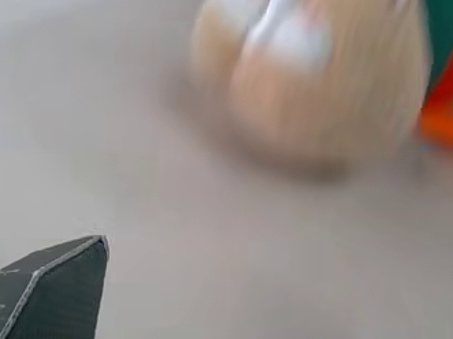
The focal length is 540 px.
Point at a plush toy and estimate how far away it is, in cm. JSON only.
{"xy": [311, 38], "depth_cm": 16.8}
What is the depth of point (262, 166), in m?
0.190
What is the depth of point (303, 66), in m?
0.169
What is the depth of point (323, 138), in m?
0.182
